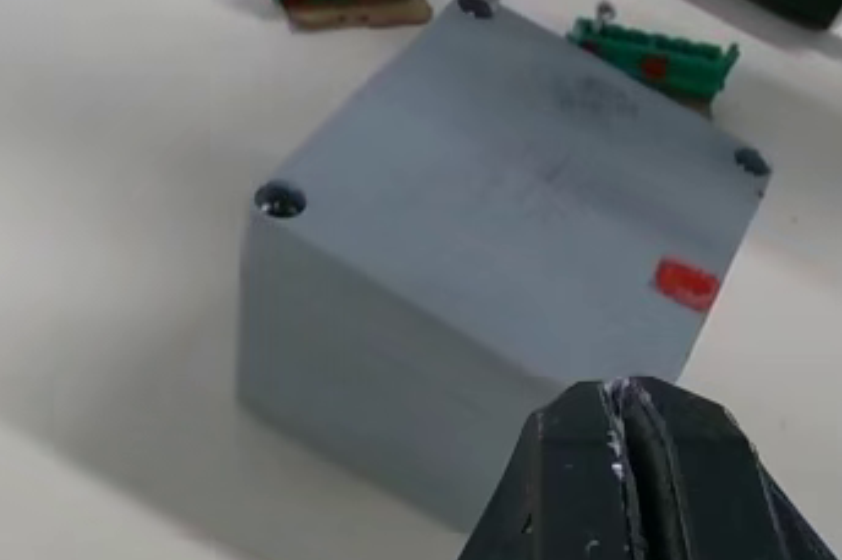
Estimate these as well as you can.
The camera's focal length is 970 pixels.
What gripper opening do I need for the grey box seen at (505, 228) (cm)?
About 6.9 centimetres across.
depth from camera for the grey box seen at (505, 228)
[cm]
I'd say 15.7 centimetres.
